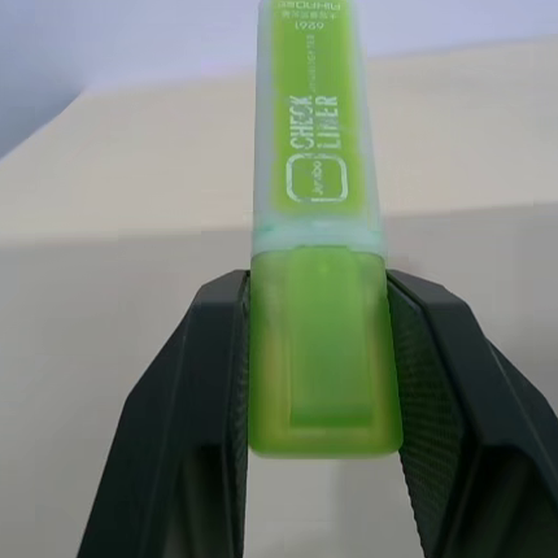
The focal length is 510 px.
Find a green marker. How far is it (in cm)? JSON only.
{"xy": [323, 374], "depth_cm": 8.5}
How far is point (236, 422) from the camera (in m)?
0.067
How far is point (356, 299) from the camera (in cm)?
9.1
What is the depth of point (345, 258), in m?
0.095
